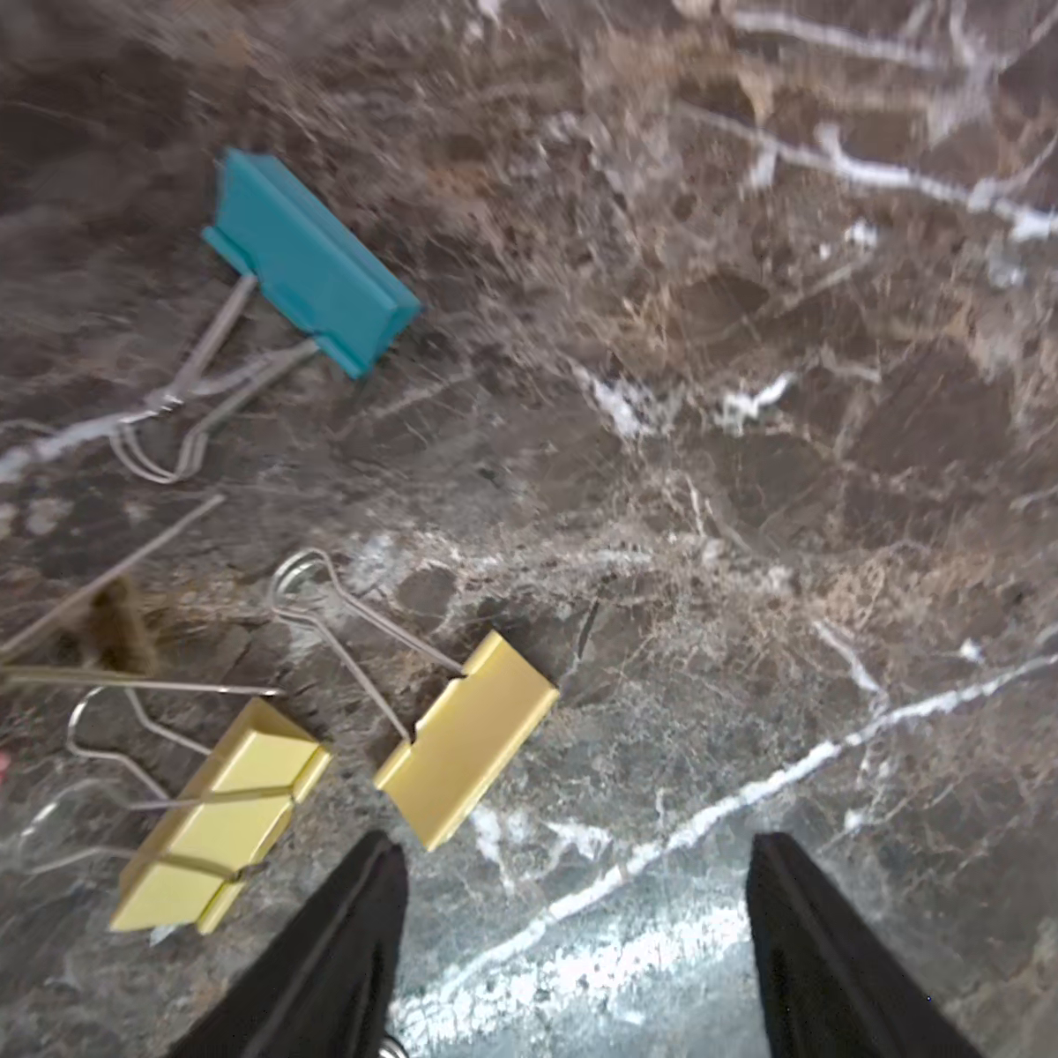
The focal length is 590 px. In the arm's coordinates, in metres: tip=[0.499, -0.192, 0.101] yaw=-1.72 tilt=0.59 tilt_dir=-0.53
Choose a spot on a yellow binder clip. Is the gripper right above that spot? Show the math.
Yellow binder clip: pixel (446, 762)
Where the gripper would land: (515, 746)
Gap right in the picture: about -0.018 m
Gap up in the picture: about -0.005 m
Picture right, in the arm's axes = (cos(yaw), sin(yaw)) = (cos(-1.72), sin(-1.72)) = (-0.149, -0.989)
Picture up, in the arm's axes = (-sin(yaw), cos(yaw)) = (0.989, -0.149)
Move = gap right * picture right + gap up * picture up = -0.018 * (-0.149, -0.989) + (-0.005) * (0.989, -0.149) = (-0.002, 0.019) m
Target = tip + move = (0.499, -0.192) + (-0.002, 0.019) = (0.497, -0.173) m
Length of the move = sqrt((-0.002)^2 + 0.019^2) = 0.019 m
Lined up (within 0.02 m)? 0.019 < 0.02, so yes
